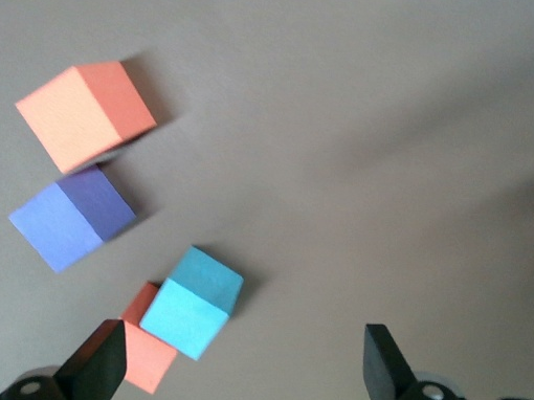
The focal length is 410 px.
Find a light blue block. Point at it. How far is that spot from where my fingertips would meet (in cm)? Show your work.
Where the fingertips would meet: pixel (245, 344), depth ≈ 16.4 cm
Light blue block: pixel (192, 302), depth ≈ 33.7 cm
Ahead = object depth - fingertip depth = 33.7 - 16.4 = 17.3 cm
Right of the fingertips ≈ -5.6 cm
Down from the fingertips ≈ 3.0 cm
Straight-line distance = √(ahead² + right² + down²) = √(17.3² + (-5.6)² + 3.0²) = 18.4 cm
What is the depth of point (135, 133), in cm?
31.7
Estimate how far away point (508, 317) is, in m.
0.371
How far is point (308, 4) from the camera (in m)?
0.305
